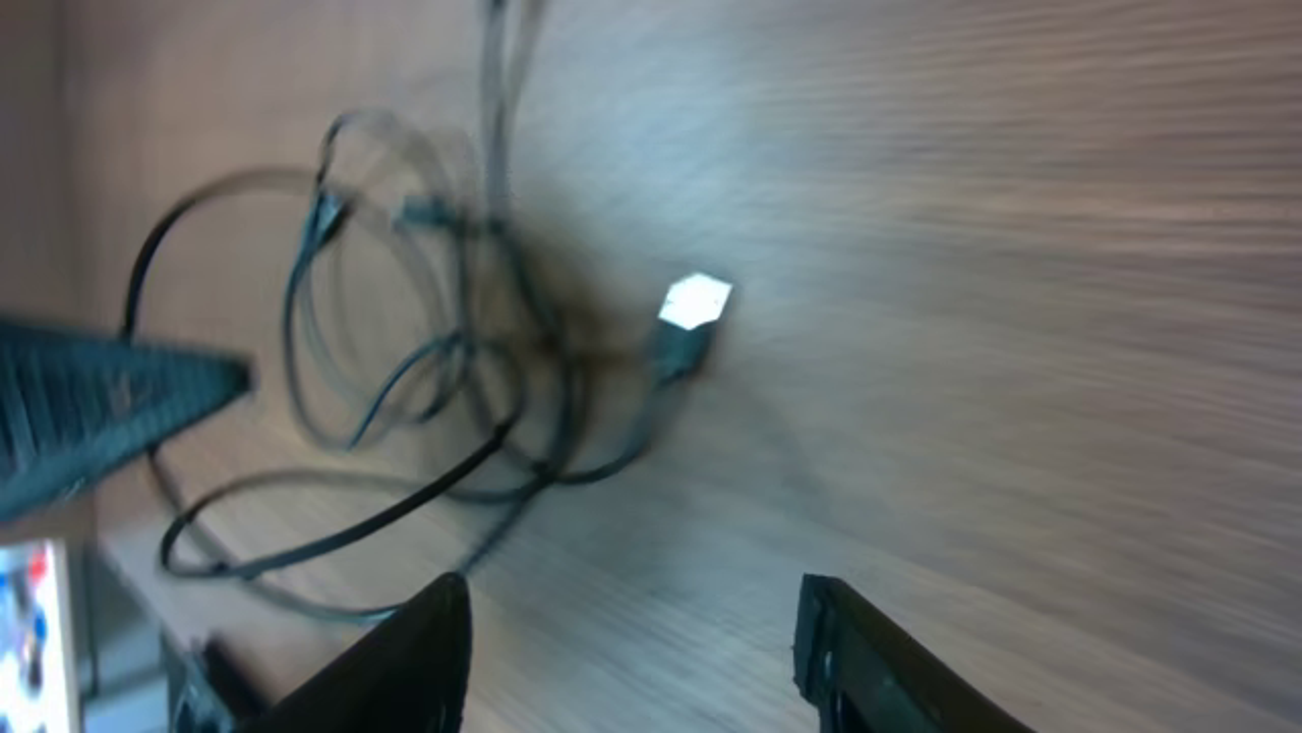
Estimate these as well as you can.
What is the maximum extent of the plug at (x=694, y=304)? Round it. Somewhere around 0.04 meters.
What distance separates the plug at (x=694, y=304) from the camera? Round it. Its depth is about 0.21 meters.
